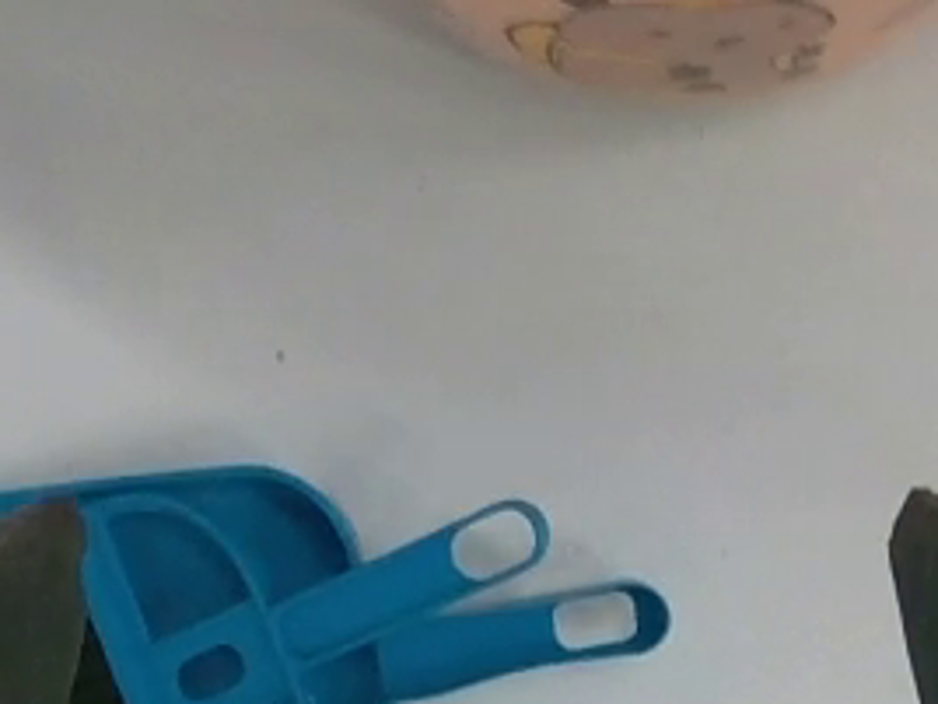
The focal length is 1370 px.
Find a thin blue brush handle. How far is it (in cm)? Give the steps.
Pixel: (439, 656)
Opposite edges: (383, 667), (668, 609)
Size in pixels = √((668 - 383)² + (667 - 609)²) = 291 px
Real size ≈ 7.8 cm
Distance = focal length × real size / size in pixels = 1370 × 7.8 / 291 = 36.7 cm
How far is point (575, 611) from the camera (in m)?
0.37
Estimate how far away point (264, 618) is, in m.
0.37
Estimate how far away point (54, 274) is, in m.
0.40
